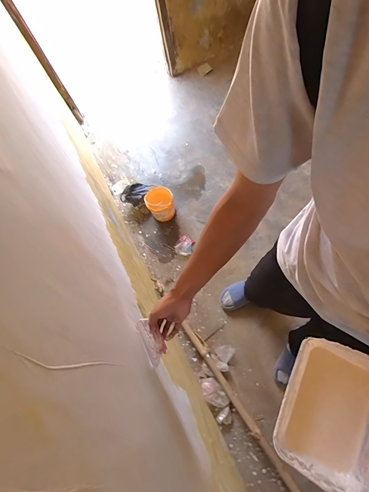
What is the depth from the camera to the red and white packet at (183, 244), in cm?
156.5
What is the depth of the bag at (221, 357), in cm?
131.5
